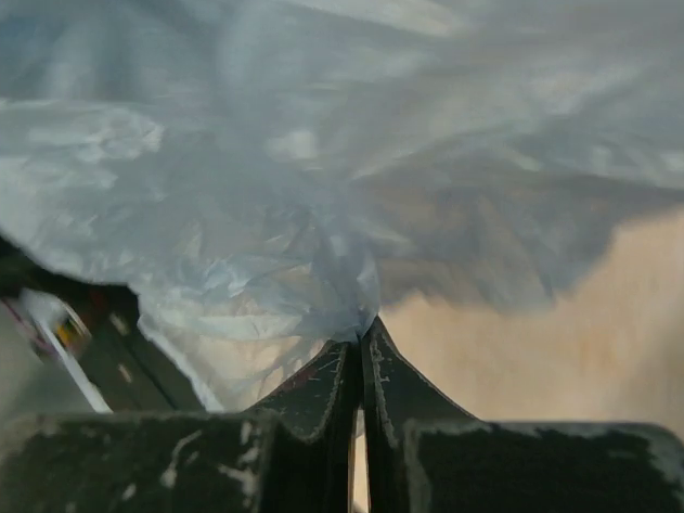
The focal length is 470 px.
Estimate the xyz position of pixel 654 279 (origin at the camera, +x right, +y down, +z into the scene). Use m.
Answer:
(0.232, 0.017, 0.330)

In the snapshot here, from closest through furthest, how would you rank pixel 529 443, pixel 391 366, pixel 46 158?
pixel 529 443 → pixel 391 366 → pixel 46 158

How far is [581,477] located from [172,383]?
1.583ft

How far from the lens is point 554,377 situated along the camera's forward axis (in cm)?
33.7

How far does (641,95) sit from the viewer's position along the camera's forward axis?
1.151 ft

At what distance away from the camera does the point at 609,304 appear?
33.7 centimetres

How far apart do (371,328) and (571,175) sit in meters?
0.308

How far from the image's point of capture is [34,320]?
56.7 cm

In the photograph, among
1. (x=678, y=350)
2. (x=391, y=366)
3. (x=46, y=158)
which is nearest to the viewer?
(x=391, y=366)

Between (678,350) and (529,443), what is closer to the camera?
(529,443)

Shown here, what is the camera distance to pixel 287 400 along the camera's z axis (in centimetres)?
8.2

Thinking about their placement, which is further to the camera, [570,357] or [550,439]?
[570,357]

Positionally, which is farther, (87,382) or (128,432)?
(87,382)

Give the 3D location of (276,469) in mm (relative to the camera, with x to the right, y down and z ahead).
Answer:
(-5, 17, 37)

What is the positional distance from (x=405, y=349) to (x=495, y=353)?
0.073 m

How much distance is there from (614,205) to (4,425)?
25.44 inches

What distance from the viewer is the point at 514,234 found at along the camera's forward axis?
373mm

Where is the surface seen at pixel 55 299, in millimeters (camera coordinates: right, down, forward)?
(-330, 50, 562)

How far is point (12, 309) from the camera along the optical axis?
0.584 m

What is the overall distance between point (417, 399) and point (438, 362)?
306 mm

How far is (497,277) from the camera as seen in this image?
373 millimetres

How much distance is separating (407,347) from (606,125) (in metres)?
0.240

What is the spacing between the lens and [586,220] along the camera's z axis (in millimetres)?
359
